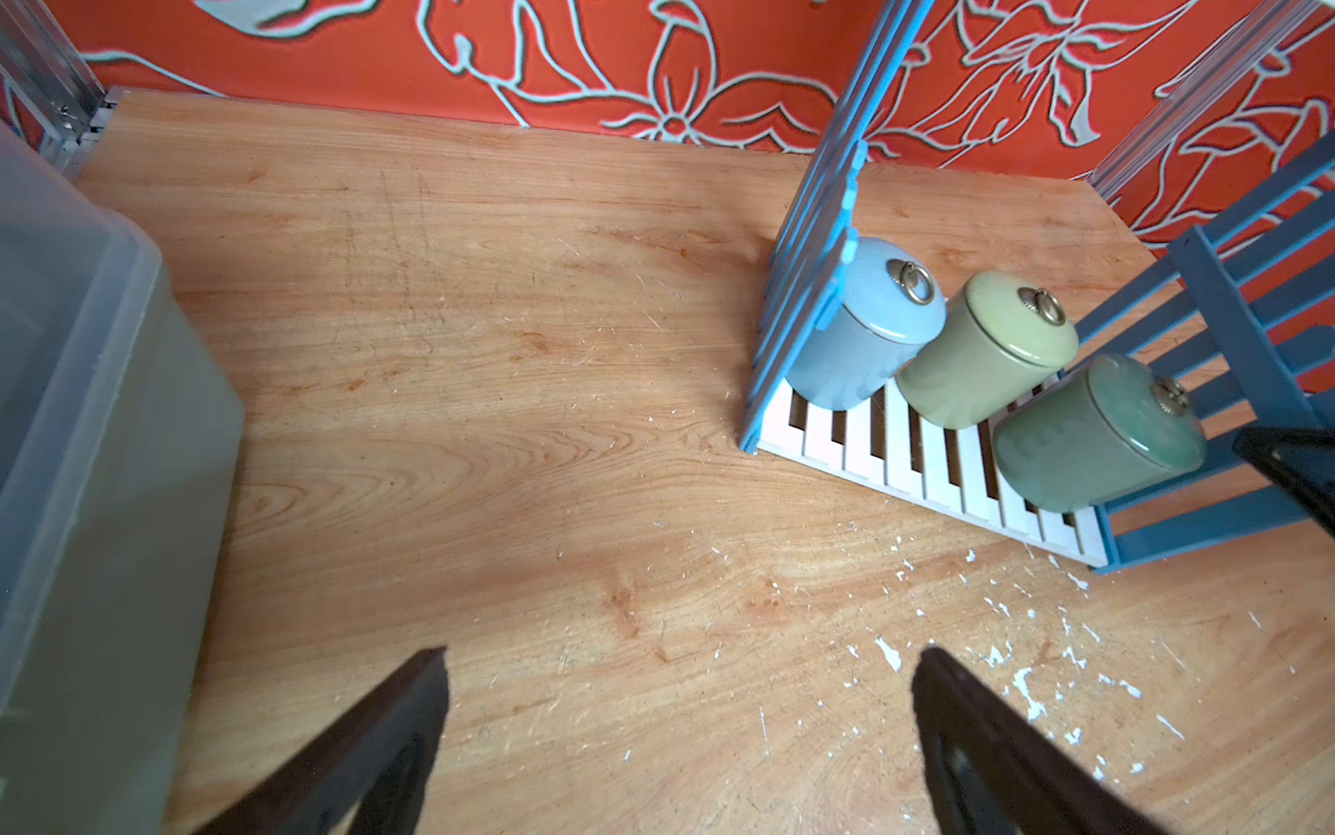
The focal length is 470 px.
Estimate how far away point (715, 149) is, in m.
0.505
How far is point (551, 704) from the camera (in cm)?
23.4
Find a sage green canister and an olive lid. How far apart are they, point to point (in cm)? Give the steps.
Sage green canister: at (1105, 436), depth ≈ 29.6 cm
Olive lid: at (1017, 311), depth ≈ 31.1 cm
Gap in the image plane ≈ 8.9 cm
Depth gap = 31.1 - 29.6 = 1.5 cm
Total distance = √(gap in the image plane² + depth gap²) = √(8.9² + 1.5²) = 9.0 cm
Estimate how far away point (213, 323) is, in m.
0.287
